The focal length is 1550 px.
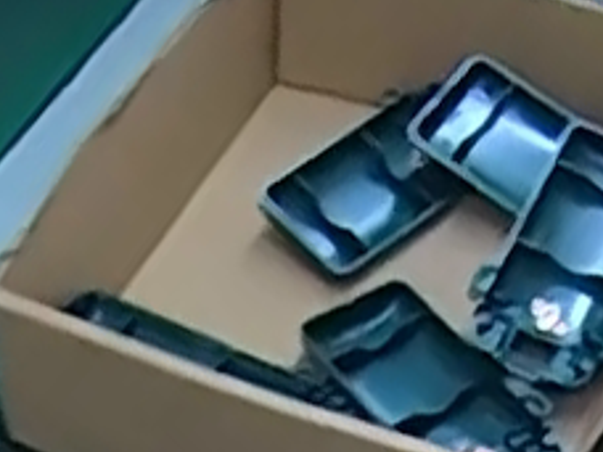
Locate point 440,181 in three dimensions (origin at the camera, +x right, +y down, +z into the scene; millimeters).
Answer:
(51, -16, 563)

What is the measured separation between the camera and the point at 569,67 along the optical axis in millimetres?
556

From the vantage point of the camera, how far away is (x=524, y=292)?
0.512m

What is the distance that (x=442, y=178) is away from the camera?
562mm

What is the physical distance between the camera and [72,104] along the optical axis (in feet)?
2.022

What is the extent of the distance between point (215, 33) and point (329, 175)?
0.069m

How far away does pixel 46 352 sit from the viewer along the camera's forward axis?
445 millimetres

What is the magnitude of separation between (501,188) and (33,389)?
0.181 m

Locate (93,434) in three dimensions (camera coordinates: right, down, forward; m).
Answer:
(-0.062, 0.062, 0.463)

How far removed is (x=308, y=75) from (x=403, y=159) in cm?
6.2

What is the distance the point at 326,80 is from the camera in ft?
1.988

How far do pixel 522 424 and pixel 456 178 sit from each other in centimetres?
11.1

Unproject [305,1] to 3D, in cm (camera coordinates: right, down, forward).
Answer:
(0.2, -8.5, 58.8)

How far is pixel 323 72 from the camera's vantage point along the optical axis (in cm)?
60.4

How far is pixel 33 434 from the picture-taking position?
18.84 inches

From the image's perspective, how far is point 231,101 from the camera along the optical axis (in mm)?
597

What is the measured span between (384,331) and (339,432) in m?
0.108

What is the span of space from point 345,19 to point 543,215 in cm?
11.9
